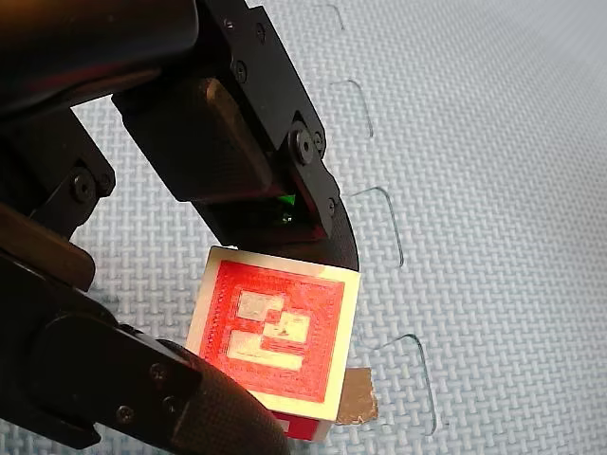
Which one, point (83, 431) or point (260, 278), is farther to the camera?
point (260, 278)

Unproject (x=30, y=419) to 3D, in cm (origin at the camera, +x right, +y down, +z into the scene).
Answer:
(-3.2, 2.2, 8.0)

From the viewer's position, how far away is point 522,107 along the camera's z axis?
10.61 inches

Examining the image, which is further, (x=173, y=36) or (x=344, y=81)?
(x=344, y=81)

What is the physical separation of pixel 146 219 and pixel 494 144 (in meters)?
0.148

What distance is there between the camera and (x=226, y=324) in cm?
13.2

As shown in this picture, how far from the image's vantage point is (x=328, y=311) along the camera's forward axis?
0.133 metres

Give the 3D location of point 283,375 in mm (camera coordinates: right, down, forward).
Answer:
(3, 24, 128)

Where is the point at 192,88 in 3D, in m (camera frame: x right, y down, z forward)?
(-0.012, -0.028, 0.104)

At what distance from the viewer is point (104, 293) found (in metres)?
0.177

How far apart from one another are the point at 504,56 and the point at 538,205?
3.91 inches

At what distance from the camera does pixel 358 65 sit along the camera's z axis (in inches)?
10.13

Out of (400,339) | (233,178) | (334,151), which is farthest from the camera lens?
(334,151)

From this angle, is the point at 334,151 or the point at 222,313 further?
the point at 334,151

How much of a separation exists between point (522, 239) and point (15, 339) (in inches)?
7.71

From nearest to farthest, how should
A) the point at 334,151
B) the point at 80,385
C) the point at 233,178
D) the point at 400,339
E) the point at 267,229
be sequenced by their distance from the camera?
the point at 80,385, the point at 233,178, the point at 267,229, the point at 400,339, the point at 334,151

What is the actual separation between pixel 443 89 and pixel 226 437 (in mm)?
213

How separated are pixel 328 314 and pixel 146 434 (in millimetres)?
56

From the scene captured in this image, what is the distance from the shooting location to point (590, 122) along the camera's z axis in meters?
0.280

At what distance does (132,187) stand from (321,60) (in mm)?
103

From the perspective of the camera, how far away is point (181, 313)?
7.01 inches

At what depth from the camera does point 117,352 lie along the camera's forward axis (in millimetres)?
85

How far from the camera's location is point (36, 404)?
80 mm
